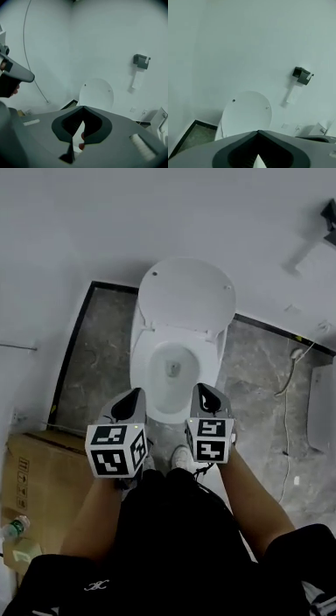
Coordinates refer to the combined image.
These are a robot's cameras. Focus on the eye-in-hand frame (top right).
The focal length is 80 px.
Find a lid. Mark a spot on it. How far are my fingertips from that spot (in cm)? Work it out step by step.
Where the fingertips would meet: at (259, 130), depth: about 11.0 cm
Lid: at (247, 112), depth: about 56.2 cm
Ahead = object depth - fingertip depth = 56.2 - 11.0 = 45.2 cm
Right of the fingertips: about -5.9 cm
Down from the fingertips: about 8.5 cm
Total distance = sqrt(ahead^2 + right^2 + down^2) = sqrt(45.2^2 + (-5.9)^2 + 8.5^2) = 46.4 cm
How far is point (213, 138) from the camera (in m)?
0.893
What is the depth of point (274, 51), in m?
0.667
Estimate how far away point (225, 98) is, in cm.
83.4
